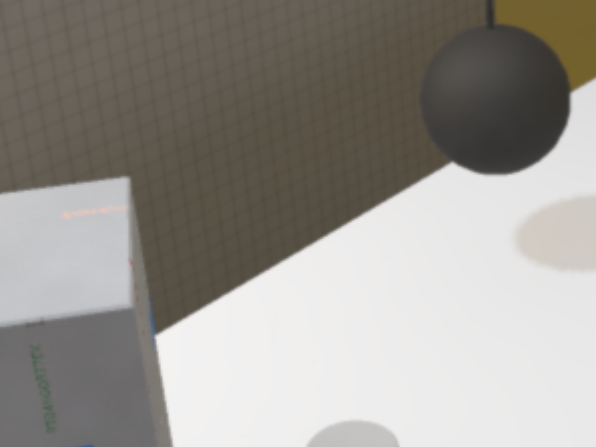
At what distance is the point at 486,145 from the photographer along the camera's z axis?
1.996 ft

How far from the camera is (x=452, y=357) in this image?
0.616 metres

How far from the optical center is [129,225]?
15.20 inches

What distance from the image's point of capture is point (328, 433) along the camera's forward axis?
0.543m

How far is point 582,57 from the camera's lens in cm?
247.1

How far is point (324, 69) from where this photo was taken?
862 millimetres

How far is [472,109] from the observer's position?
603 millimetres

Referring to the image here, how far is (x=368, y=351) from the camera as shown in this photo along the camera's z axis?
2.054 ft
